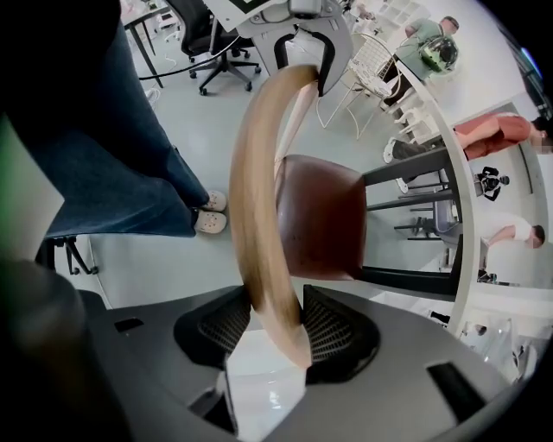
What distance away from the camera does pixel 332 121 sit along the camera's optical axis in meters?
0.929

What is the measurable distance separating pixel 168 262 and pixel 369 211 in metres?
1.385

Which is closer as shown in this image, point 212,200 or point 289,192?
point 289,192

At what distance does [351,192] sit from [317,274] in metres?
0.278

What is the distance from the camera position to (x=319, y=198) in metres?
0.364

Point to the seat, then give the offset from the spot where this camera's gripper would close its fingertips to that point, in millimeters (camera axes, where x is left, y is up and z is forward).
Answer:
[321, 217], offset (-132, 66, 250)

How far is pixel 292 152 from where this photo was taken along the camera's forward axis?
827mm

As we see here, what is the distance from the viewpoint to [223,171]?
2.493 ft

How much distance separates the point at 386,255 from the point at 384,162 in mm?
910

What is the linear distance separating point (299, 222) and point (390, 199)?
1263mm

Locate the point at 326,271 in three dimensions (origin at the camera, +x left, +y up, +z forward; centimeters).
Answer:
(-14.3, -14.7, 35.8)

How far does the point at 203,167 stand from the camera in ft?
2.378

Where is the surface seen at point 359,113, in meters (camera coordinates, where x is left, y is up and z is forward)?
(-0.877, 1.170, 1.025)

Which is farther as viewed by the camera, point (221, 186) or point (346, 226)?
point (221, 186)

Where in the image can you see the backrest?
(260,198)

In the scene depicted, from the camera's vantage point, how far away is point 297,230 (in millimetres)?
352

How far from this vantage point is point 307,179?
36.3cm

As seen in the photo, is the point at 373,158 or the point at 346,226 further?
the point at 373,158

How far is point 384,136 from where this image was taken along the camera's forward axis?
108.5 centimetres
